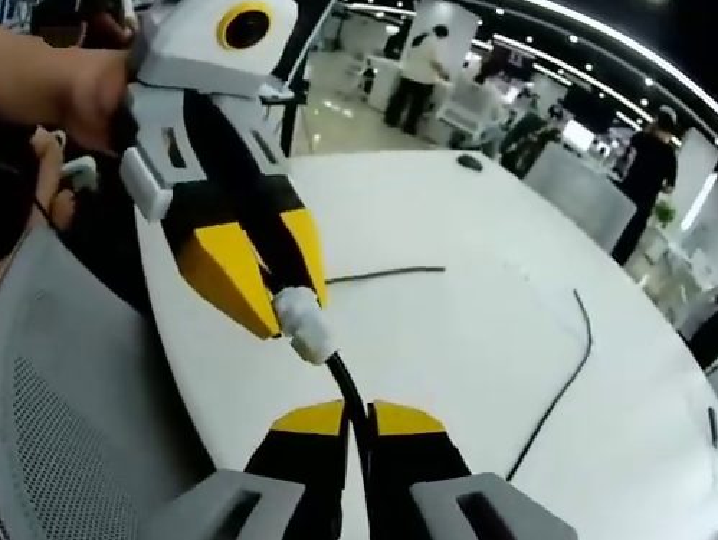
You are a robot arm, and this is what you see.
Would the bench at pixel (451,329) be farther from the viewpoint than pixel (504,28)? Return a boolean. False
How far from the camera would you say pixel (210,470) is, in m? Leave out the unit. 0.212
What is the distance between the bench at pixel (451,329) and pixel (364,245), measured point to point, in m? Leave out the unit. 0.186
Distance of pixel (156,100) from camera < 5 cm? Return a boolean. False
